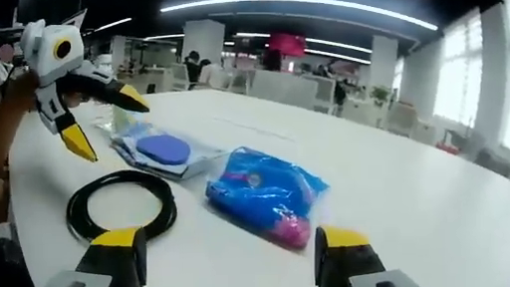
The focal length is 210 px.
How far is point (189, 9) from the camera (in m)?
4.618
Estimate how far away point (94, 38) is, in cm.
460.0
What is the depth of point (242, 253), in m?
0.180
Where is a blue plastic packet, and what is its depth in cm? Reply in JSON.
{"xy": [268, 192], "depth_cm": 22.3}
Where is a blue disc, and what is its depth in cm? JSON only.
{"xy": [165, 149], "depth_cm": 35.0}
